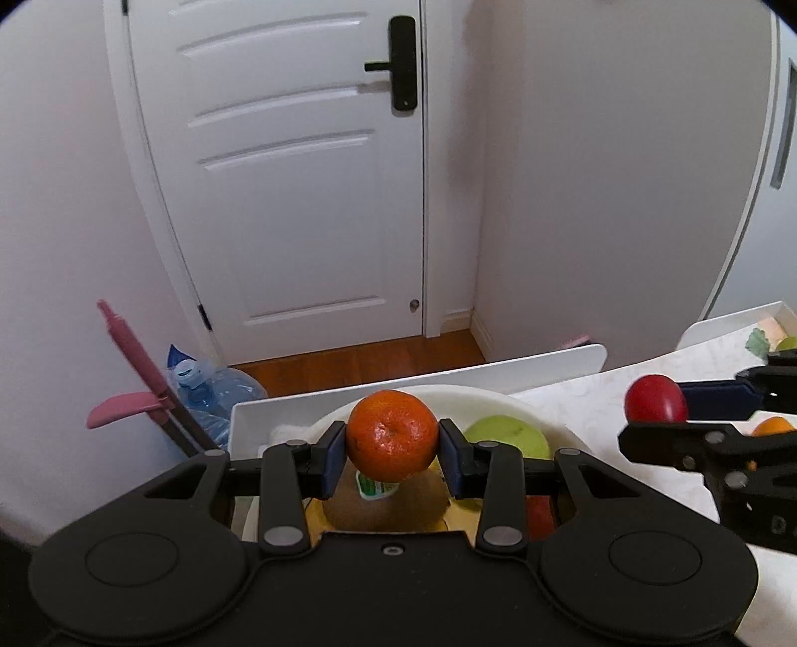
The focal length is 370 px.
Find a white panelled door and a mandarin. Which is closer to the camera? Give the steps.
White panelled door: at (299, 189), depth ≈ 94.3 cm
Mandarin: at (392, 434), depth ≈ 12.8 cm
Depths: 12.8 < 94.3
Closer: mandarin
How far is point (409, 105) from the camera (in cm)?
82.3
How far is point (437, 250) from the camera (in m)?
1.168
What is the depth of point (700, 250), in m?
0.366
